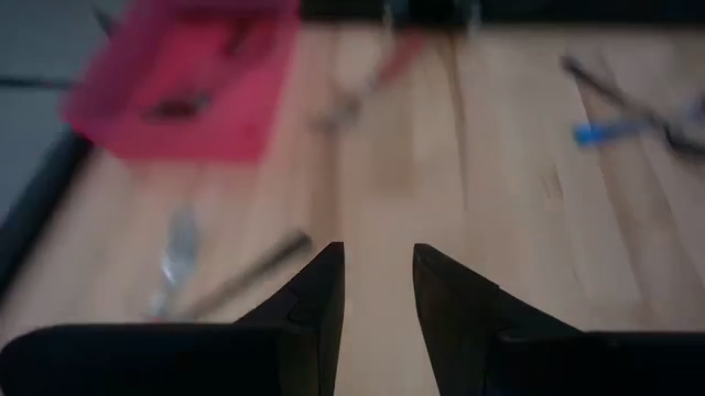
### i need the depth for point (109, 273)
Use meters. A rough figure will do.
Point (109, 273) sits about 0.31 m away.

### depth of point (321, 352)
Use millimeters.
Its depth is about 63 mm.

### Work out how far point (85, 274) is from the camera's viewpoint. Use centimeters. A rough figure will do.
Roughly 31 cm from the viewpoint.

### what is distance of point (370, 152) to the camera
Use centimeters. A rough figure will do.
The depth is 36 cm.

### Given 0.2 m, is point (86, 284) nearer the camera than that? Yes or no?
No

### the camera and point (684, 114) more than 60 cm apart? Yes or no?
No

